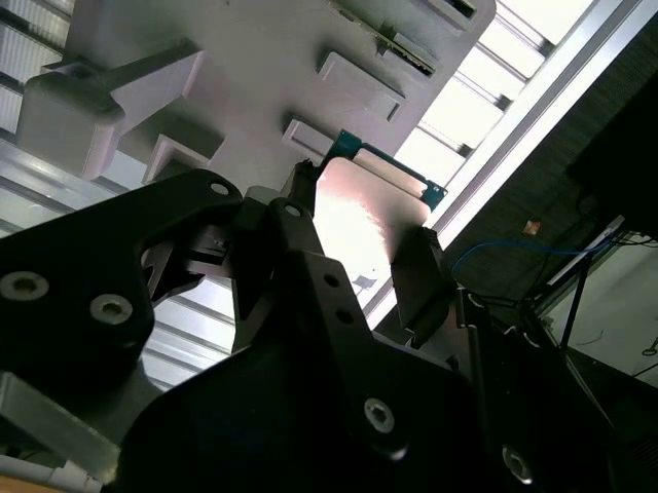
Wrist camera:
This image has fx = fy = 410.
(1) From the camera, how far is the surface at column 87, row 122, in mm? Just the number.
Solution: 137
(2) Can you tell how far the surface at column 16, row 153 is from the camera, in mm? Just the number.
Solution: 291
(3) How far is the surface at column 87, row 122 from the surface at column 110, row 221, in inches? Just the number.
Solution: 3.0
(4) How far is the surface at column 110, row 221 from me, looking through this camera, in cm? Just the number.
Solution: 8.2
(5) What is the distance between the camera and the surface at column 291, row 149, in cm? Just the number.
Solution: 28.3
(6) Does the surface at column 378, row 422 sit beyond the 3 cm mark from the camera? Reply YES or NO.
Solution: YES.
